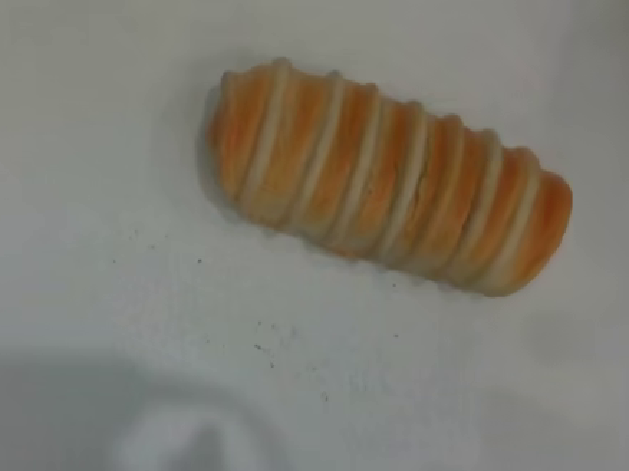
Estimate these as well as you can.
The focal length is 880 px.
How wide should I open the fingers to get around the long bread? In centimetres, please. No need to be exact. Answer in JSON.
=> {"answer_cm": 6}
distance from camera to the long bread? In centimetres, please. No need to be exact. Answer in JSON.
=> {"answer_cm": 30}
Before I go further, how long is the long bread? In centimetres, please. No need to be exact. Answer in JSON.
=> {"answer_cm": 13}
